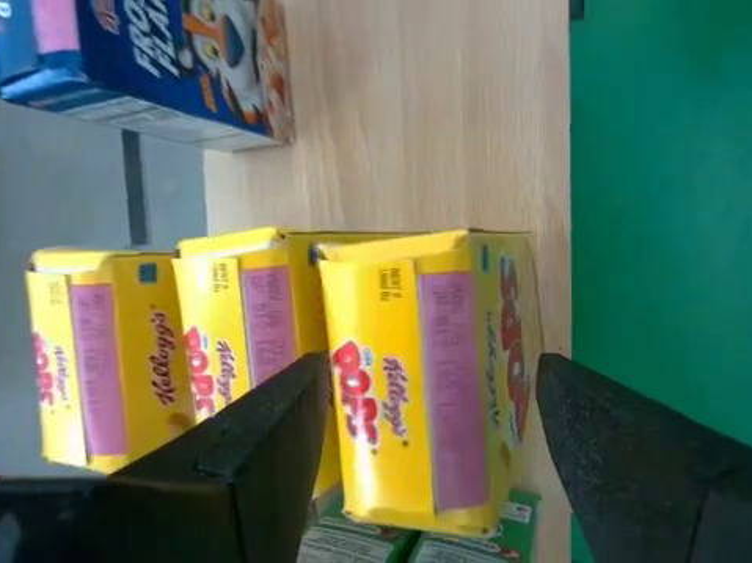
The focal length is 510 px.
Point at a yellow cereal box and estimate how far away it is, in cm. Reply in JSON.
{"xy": [430, 295], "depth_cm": 11.5}
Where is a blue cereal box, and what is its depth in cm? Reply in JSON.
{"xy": [165, 68], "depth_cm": 18.5}
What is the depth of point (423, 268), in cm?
11.4
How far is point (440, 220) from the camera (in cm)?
24.1
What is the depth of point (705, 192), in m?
0.323
